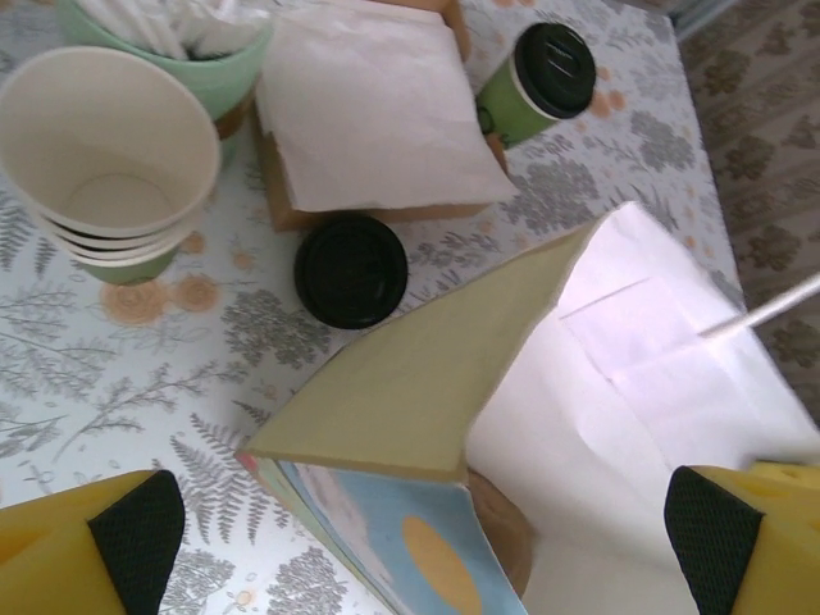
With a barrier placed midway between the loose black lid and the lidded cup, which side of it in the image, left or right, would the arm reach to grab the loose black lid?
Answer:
left
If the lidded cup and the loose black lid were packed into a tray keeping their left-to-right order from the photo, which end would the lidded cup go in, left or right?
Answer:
right
